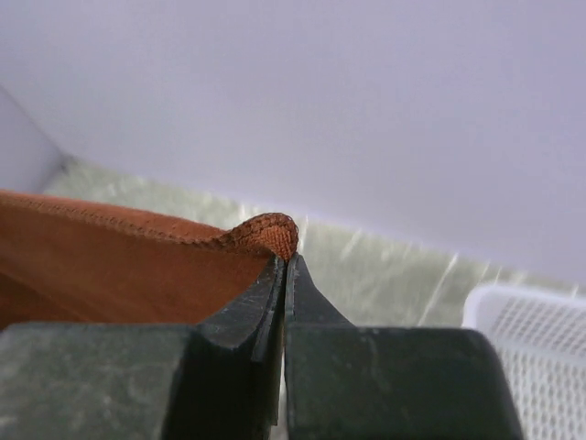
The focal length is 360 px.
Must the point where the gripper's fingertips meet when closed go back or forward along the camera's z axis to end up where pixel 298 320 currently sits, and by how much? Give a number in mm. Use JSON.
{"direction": "back", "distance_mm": 68}

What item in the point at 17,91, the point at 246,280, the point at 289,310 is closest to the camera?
the point at 289,310

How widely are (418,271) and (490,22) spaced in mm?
359

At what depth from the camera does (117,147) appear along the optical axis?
0.659 m

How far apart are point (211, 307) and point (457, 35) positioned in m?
0.274

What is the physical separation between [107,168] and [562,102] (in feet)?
2.504

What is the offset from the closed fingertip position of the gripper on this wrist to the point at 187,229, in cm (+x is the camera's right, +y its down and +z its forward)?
(-5.0, -1.3, 2.6)

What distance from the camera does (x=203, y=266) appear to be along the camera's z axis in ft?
0.568

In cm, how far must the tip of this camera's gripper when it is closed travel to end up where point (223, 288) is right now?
4.0

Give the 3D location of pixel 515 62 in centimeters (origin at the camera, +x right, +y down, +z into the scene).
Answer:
(17.2, -12.5, 28.5)

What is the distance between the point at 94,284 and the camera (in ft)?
0.736

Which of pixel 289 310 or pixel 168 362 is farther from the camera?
pixel 289 310

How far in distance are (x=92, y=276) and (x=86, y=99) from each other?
0.460 metres

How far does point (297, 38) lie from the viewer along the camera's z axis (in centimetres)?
33.7

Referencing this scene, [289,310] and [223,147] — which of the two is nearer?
[289,310]

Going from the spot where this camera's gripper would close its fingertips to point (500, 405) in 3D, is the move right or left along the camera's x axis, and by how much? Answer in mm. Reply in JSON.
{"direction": "right", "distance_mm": 22}

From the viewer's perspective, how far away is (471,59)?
0.295 metres

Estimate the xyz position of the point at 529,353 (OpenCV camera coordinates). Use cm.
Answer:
(29.6, 17.3, 46.0)

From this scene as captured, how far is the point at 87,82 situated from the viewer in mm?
526

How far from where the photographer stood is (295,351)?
0.032 meters

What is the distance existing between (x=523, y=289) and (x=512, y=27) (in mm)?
283

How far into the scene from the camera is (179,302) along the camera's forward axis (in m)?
0.189

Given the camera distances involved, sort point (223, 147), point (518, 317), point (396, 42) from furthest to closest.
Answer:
point (223, 147) > point (518, 317) > point (396, 42)

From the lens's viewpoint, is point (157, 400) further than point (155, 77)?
No

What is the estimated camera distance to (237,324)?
0.256 ft

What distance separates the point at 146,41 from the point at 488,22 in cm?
35.3

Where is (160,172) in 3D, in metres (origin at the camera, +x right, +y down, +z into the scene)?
(-0.265, -0.087, 0.681)
